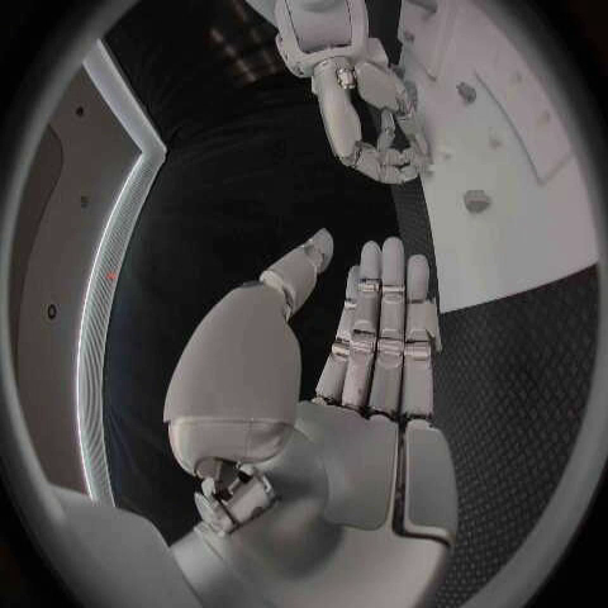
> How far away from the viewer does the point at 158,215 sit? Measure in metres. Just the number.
0.912
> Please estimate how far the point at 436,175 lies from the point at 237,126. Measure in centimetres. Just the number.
139.8
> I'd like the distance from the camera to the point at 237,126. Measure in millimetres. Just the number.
961
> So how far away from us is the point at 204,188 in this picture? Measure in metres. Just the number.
0.870
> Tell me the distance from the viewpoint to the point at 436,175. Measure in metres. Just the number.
0.164
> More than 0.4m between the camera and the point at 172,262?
Yes
